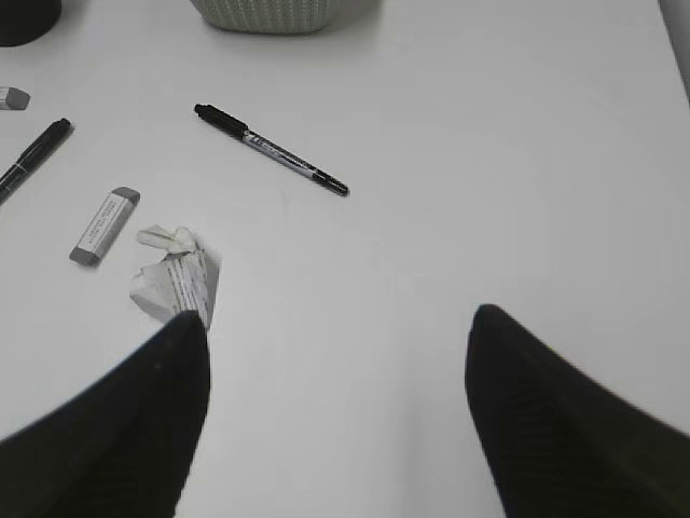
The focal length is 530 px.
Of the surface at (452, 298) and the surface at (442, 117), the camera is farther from the surface at (442, 117).
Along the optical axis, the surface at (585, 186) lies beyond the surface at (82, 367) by 6.2 centimeters.
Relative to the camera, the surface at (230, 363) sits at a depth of 33.9 centimeters.
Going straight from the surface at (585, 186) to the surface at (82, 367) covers 37.1 centimeters.
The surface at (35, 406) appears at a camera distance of 32.6 centimeters.
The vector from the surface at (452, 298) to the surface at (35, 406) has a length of 27.1 centimeters.
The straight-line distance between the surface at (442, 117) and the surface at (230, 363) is 24.7 centimeters.
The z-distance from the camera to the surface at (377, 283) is 36.2 centimeters.
